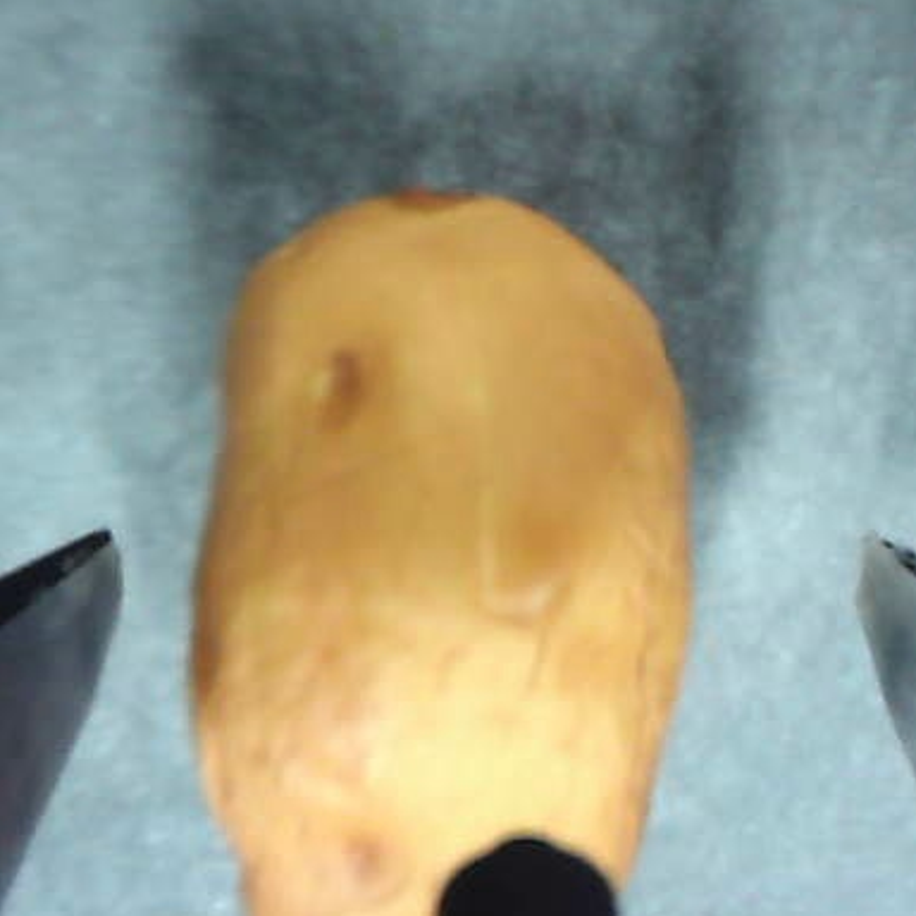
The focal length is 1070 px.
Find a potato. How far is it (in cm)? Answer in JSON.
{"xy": [440, 549], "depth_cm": 10.0}
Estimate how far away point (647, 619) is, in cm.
10.8
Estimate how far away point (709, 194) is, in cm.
14.5
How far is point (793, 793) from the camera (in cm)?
17.0
